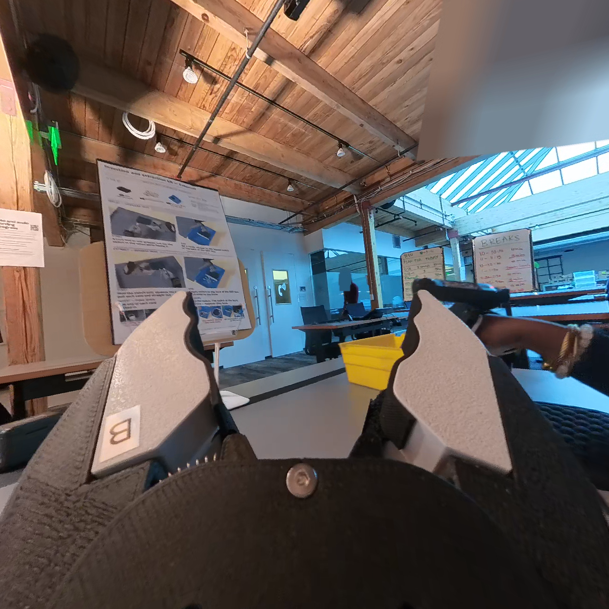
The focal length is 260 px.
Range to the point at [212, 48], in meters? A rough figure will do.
2.40
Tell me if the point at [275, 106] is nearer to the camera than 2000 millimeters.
No
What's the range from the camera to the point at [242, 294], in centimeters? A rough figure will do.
67
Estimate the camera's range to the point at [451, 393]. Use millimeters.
71
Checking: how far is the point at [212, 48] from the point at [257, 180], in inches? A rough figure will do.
92
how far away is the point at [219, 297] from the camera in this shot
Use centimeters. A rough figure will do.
62
